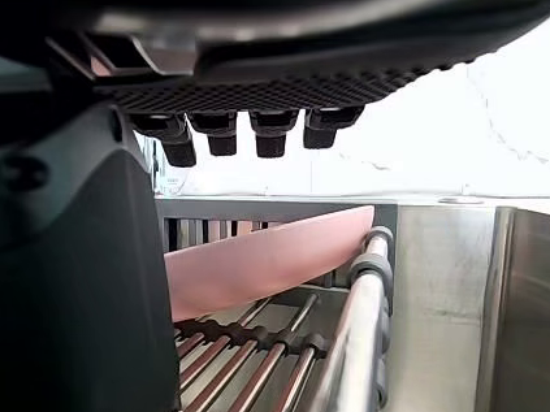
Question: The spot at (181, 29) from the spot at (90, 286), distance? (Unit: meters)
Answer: About 0.036 meters

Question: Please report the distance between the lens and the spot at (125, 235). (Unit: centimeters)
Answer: About 5.8 centimeters

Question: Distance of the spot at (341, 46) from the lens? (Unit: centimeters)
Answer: About 5.7 centimeters

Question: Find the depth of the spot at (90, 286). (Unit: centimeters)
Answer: About 5.0 centimeters

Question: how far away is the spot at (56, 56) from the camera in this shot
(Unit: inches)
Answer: About 2.0 inches

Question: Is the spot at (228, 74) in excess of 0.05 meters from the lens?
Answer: Yes

